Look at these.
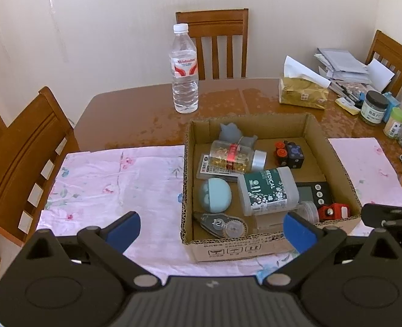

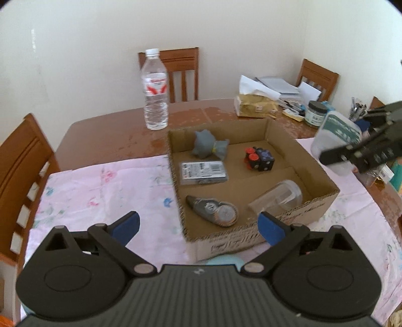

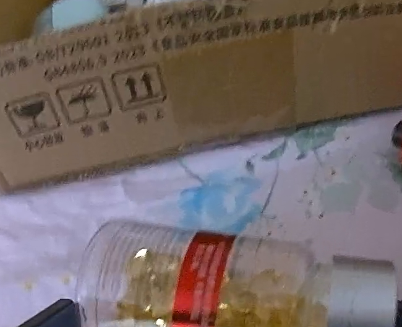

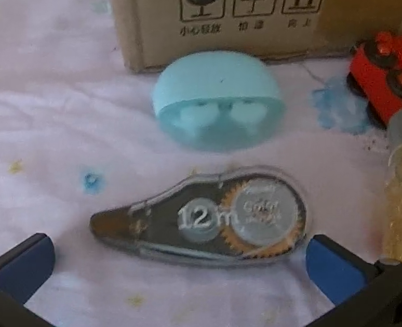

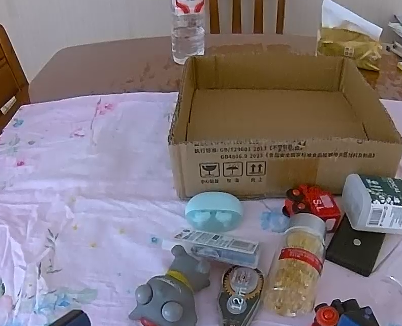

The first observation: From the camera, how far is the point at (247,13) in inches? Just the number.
39.6
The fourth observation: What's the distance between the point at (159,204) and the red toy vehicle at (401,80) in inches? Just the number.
4.9
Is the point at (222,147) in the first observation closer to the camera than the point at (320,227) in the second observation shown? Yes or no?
no
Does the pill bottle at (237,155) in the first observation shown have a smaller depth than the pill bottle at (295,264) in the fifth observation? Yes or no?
no
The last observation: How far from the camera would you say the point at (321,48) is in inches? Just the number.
27.6
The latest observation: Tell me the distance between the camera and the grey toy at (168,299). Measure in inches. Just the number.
11.2
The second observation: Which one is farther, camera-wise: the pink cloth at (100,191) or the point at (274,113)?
point at (274,113)
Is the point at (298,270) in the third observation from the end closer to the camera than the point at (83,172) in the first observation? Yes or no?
yes
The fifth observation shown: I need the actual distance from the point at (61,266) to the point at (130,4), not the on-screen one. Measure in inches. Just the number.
51.3
